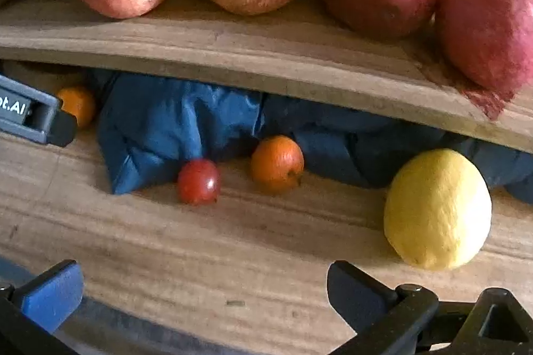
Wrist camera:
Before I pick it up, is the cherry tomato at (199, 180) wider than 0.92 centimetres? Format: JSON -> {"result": true}
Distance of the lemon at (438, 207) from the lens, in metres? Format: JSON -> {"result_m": 0.154}
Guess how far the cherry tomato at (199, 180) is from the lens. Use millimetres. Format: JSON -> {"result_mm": 211}
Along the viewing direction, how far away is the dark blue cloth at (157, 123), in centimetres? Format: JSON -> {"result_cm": 21.8}
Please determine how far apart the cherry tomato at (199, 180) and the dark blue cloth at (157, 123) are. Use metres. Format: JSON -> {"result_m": 0.039}
